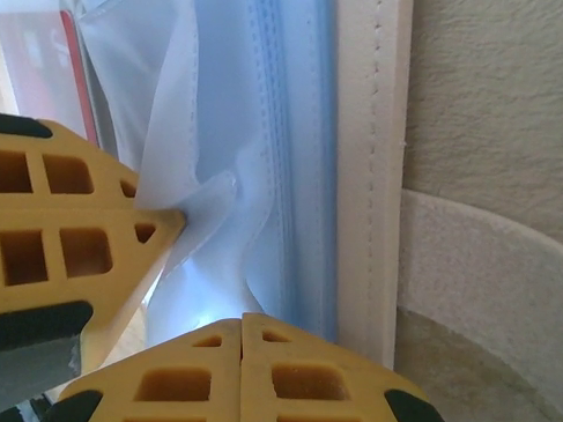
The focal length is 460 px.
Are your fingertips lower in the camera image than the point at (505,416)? no
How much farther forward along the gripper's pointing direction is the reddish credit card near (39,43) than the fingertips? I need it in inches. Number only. 2.7
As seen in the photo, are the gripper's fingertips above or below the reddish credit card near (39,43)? below
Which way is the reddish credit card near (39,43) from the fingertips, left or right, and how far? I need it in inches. left: 2.4
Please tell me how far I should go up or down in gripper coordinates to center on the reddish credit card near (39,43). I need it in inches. up: 1.8
